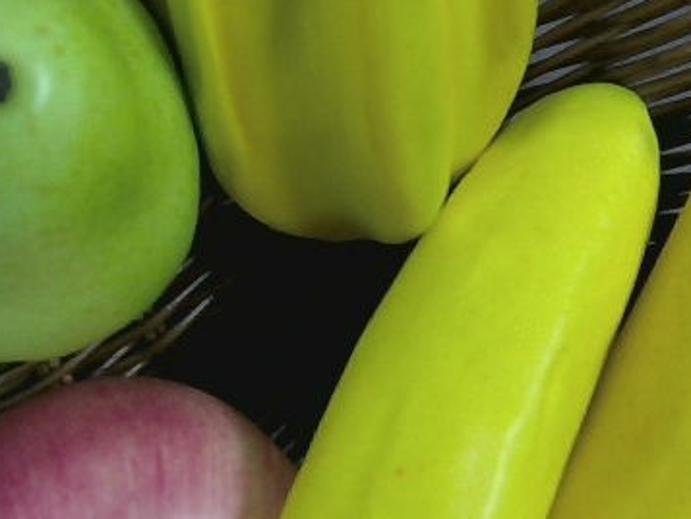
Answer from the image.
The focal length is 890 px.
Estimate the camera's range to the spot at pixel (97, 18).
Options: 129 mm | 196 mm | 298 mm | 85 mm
129 mm
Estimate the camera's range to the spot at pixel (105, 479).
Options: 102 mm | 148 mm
148 mm
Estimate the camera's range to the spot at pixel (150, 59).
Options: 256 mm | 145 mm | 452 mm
145 mm
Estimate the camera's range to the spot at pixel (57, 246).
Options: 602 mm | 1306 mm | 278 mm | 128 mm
128 mm
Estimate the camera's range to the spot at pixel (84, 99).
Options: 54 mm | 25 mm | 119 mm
119 mm
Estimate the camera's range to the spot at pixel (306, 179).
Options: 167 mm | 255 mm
167 mm
